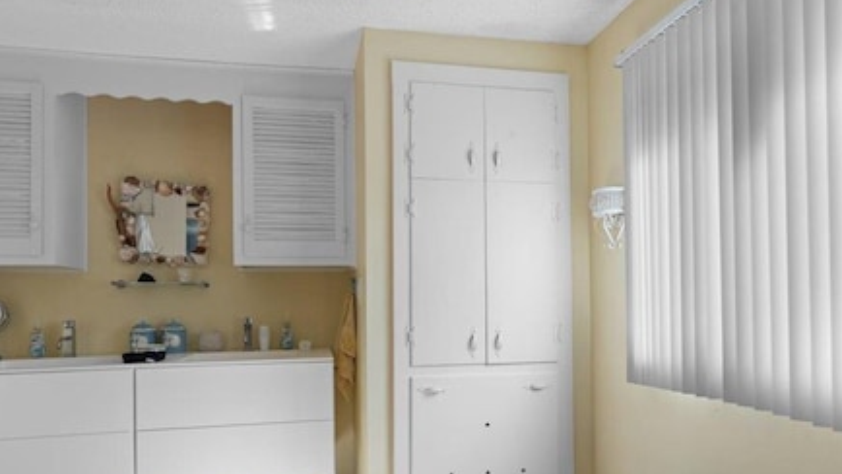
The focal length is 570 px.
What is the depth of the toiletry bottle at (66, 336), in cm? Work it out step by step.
Endpoints: (67, 319), (67, 357)
Physical size ≈ 20.6 cm
Apparent size = 357 − 319 = 38 px
Distance from the camera = focal length × physical size ÷ apparent size = 570 × 20.6 ÷ 38 = 309.0 cm
